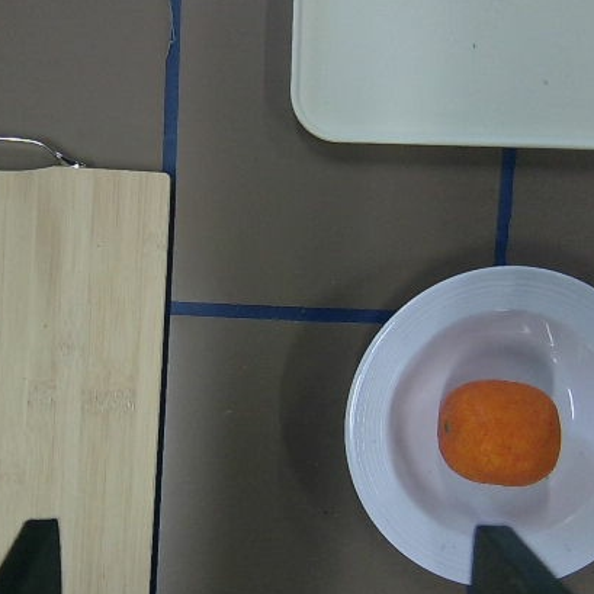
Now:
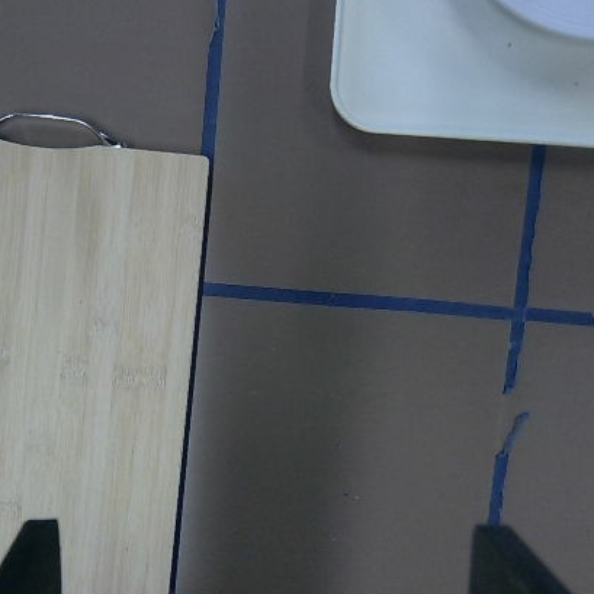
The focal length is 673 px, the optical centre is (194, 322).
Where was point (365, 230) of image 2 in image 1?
[333, 241]
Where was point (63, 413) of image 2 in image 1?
[31, 440]
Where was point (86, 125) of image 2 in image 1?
[43, 146]
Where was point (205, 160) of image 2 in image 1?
[166, 177]
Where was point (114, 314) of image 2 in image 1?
[79, 338]
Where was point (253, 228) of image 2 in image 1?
[219, 244]
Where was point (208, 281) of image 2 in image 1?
[175, 299]
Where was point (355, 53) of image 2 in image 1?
[316, 60]
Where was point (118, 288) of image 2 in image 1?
[82, 311]
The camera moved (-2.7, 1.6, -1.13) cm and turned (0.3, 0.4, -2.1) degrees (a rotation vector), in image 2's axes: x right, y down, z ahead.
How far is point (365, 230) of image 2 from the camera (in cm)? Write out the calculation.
Match in image 1: (333, 241)
Lens distortion: small
Corrected for the turn = (333, 241) rotated by (-0.3, -0.4, 2.1) degrees = (331, 250)
Disparity in x = 331 − 365 = -34 px
Pixels from centre = 331 − 194 = 137 px
Depth = (focal length × move right − pixels from centre × move ahead) ÷ disparity = (673 × (-2.7) − 137 × (-1.13)) ÷ (-34) = (-1817.1 − (-154.81)) ÷ (-34) = -1662.29 ÷ (-34) = 48.9 cm
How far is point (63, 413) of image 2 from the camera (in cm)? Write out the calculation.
Match in image 1: (31, 440)
Lens distortion: small
Corrected for the turn = (31, 440) rotated by (-0.3, -0.4, 2.1) degrees = (22, 438)
Disparity in x = 22 − 63 = -41 px
Pixels from centre = 22 − 194 = -172 px
Depth = (focal length × move right − pixels from centre × move ahead) ÷ disparity = (673 × (-2.7) − (-172) × (-1.13)) ÷ (-41) = (-1817.1 − 194.36) ÷ (-41) = -2011.46 ÷ (-41) = 49.1 cm
